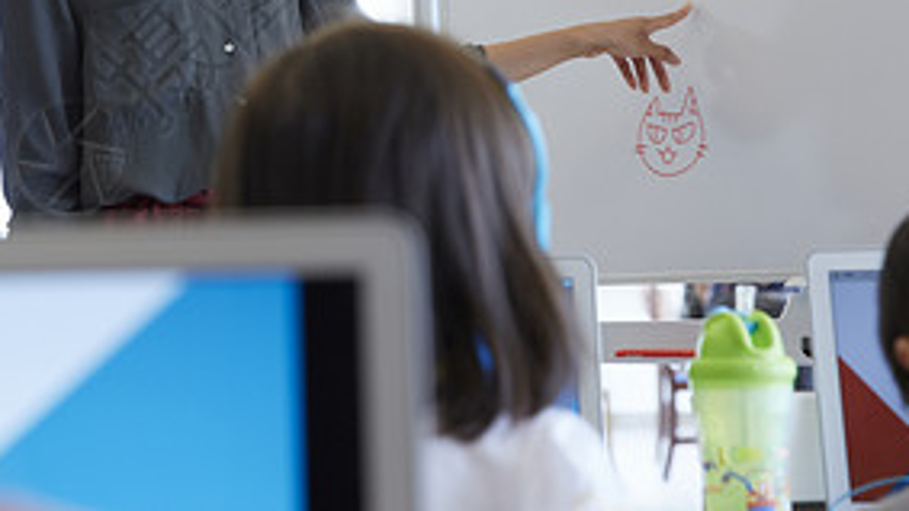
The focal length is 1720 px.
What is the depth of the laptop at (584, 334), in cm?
173.8
